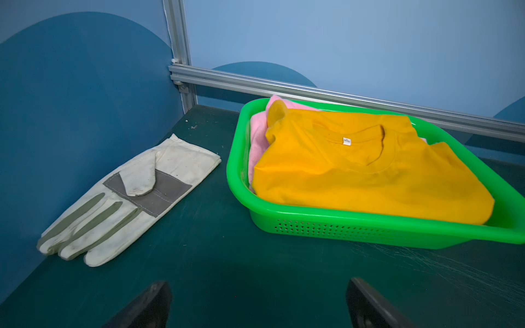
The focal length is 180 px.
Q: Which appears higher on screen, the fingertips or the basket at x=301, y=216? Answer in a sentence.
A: The basket at x=301, y=216 is higher in the image.
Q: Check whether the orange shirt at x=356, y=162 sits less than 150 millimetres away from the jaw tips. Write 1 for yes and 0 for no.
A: 0
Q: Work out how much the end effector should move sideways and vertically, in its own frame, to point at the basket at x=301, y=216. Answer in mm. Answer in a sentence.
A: The gripper should go 45 millimetres to the right and 44 millimetres down.
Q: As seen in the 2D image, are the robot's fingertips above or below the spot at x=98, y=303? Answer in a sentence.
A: The robot's fingertips appear above the spot at x=98, y=303 in the 2D image.
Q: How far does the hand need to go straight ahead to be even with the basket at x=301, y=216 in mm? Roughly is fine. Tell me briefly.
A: Approximately 94 millimetres.
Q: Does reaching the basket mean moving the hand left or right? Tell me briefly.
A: Right, I think.
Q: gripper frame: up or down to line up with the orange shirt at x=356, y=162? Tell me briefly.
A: It's down in the gripper's frame.
